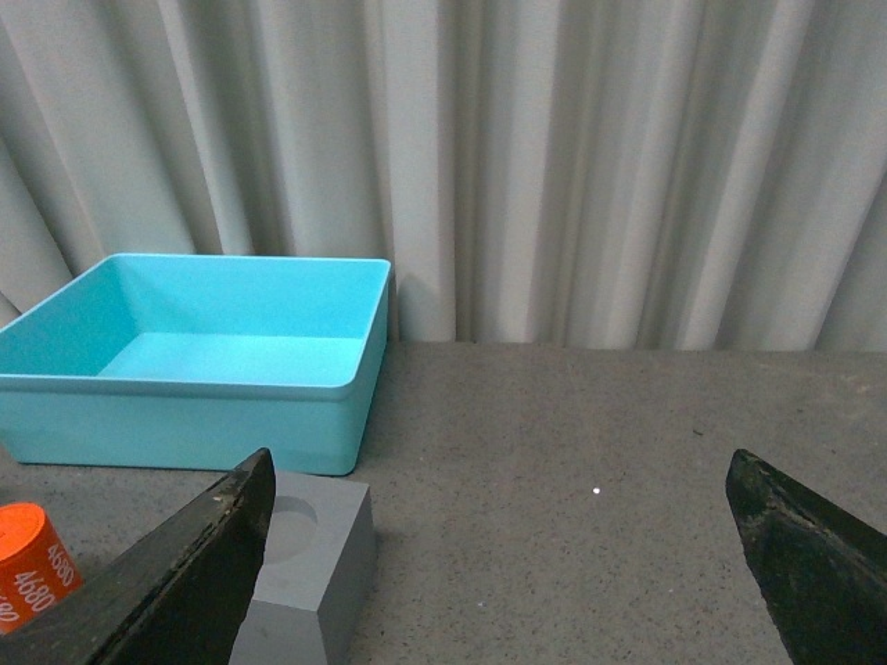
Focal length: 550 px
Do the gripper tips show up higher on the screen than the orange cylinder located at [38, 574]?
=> yes
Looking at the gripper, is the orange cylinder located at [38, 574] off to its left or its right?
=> left
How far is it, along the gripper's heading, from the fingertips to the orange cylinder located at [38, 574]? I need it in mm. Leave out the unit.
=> 125
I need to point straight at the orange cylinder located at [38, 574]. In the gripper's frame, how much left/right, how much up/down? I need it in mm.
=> left by 238, down by 201
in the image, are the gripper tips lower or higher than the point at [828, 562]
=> higher
